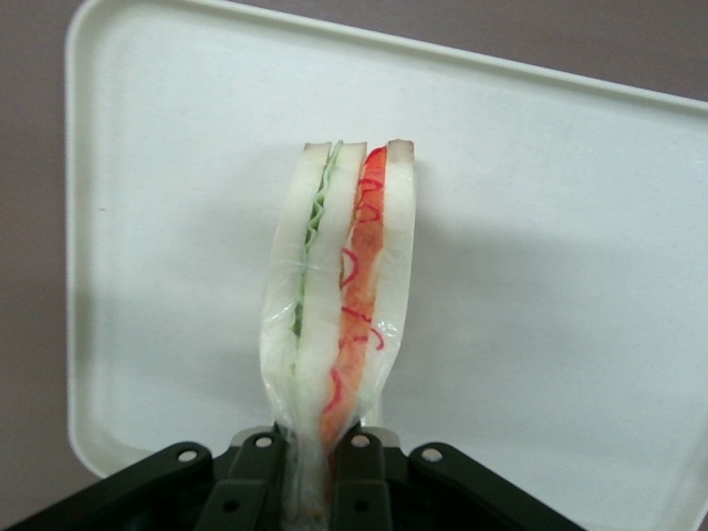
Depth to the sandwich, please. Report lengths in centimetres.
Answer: Around 13.4cm
